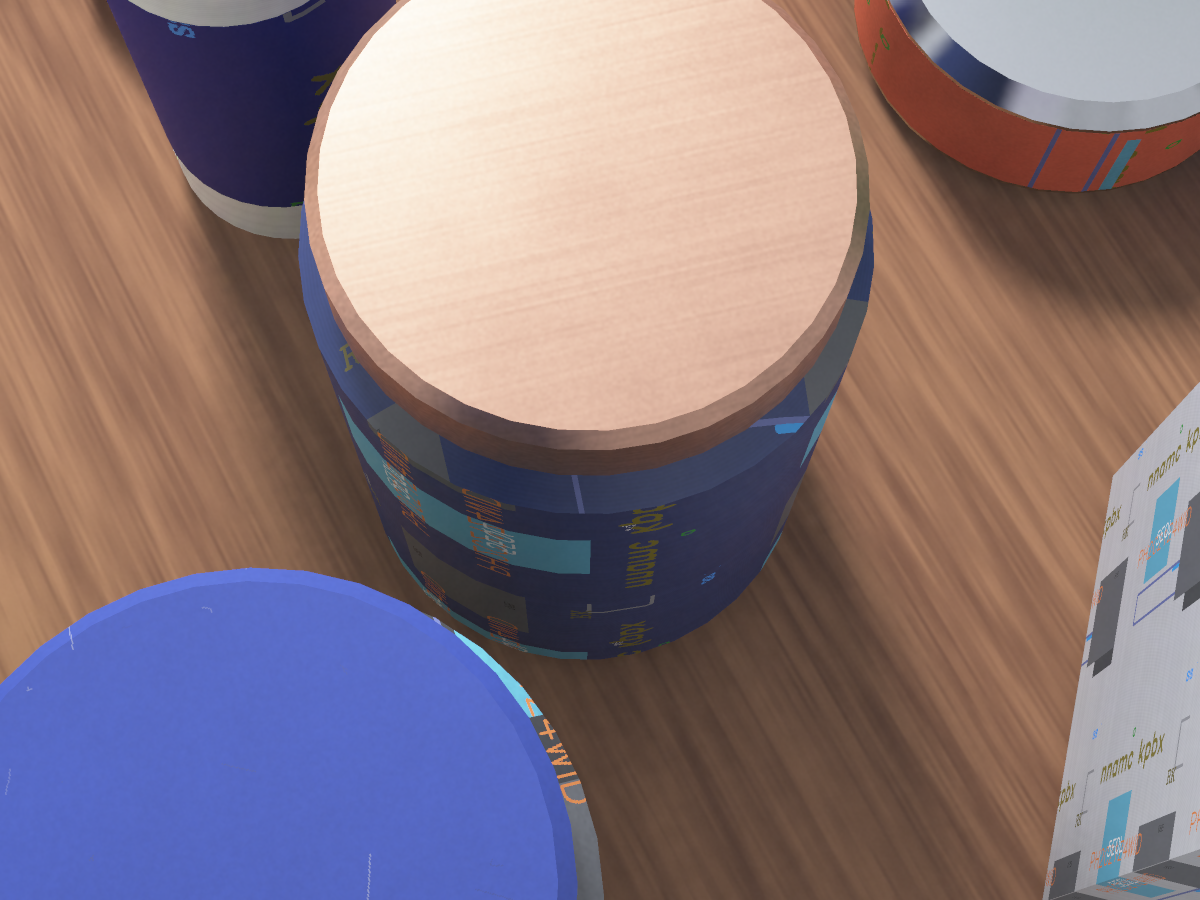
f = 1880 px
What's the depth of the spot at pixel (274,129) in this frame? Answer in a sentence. The distance between the camera and the spot at pixel (274,129) comes out to 13.3 inches.
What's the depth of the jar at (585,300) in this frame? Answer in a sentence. The distance between the camera and the jar at (585,300) comes out to 9.6 inches.
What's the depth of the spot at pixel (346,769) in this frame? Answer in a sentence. The distance between the camera and the spot at pixel (346,769) comes out to 7.8 inches.
